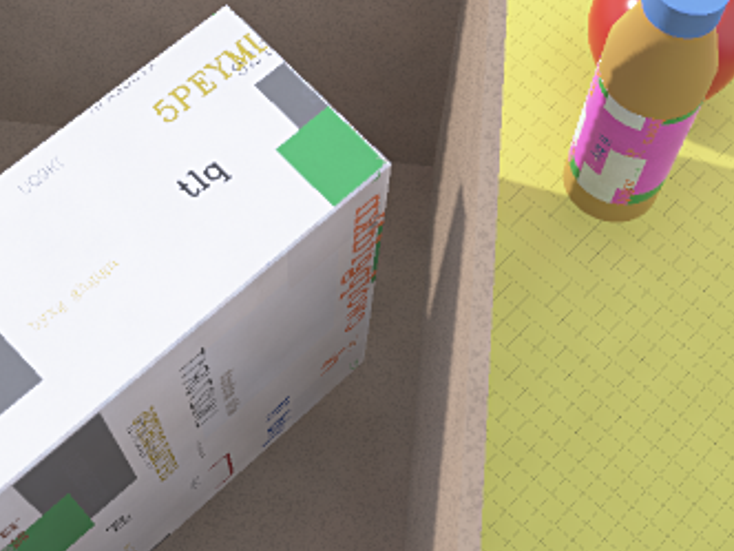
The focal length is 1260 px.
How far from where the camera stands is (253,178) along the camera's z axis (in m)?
0.320

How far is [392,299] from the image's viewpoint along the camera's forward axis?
532 millimetres

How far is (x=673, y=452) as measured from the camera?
19.98 inches

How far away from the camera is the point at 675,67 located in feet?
1.538
